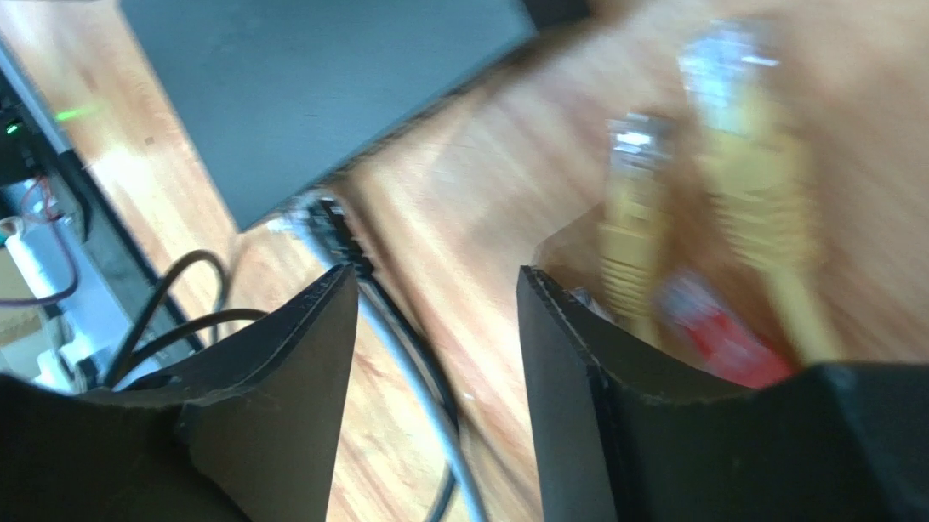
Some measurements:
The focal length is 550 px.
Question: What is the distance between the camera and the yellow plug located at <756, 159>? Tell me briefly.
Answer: About 102 mm.

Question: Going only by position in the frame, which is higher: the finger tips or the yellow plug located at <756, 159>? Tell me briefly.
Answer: The yellow plug located at <756, 159> is higher in the frame.

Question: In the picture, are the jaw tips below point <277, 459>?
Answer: No.

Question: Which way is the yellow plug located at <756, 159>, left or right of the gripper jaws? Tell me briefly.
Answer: Right, no doubt.

